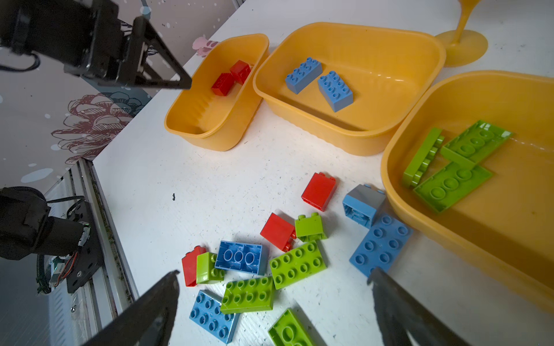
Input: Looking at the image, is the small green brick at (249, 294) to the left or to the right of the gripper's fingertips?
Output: Left
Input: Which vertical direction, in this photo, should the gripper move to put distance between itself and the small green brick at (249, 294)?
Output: Up
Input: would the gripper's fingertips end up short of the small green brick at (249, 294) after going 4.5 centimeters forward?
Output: Yes
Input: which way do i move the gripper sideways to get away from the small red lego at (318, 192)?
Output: Left
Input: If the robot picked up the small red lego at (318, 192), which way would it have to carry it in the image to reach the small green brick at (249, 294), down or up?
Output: Down
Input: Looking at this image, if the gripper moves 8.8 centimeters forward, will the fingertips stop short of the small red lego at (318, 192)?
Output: Yes
